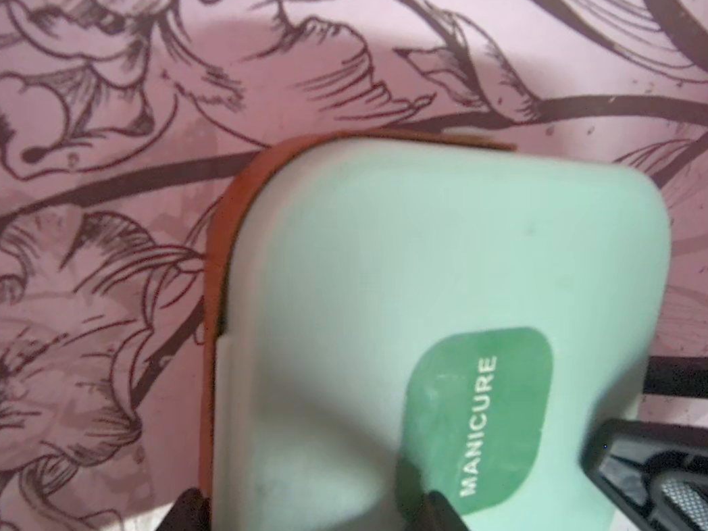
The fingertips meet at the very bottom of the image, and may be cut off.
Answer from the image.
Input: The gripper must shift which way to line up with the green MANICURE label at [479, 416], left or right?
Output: right
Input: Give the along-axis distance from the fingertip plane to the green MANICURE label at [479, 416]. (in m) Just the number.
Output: 0.008
